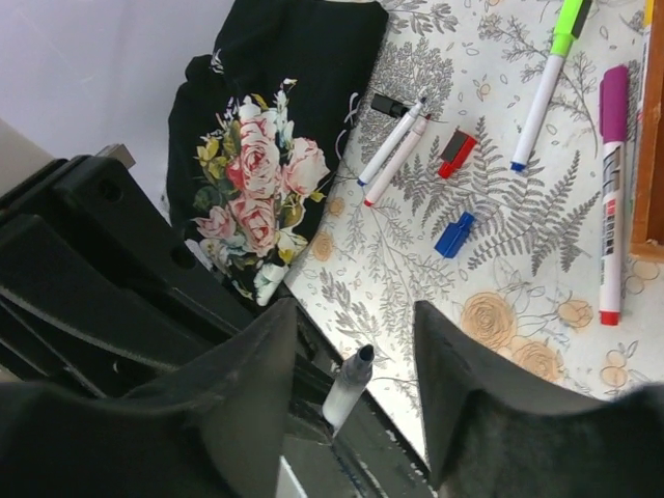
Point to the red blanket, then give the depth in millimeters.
Not found

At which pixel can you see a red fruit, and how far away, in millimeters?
Not found

Where along the depth axis is point x=250, y=303, counting from the camera? A rough figure will do.
444 mm

What distance separates the black cloth near x=265, y=165 from the camera? A rough figure will do.
437 mm

Locate the blue cap and estimate the distance from the camera (millimeters).
x=453, y=236, 305 mm

